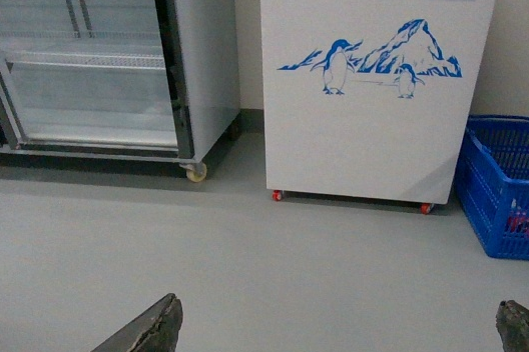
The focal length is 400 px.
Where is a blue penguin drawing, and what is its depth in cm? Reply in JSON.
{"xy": [406, 81], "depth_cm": 93.4}
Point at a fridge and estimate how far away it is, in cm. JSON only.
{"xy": [370, 64], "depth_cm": 92.3}
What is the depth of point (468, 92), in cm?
93.1
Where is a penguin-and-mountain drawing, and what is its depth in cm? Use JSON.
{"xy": [413, 56], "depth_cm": 90.2}
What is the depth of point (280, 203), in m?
1.142
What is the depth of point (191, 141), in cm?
107.9
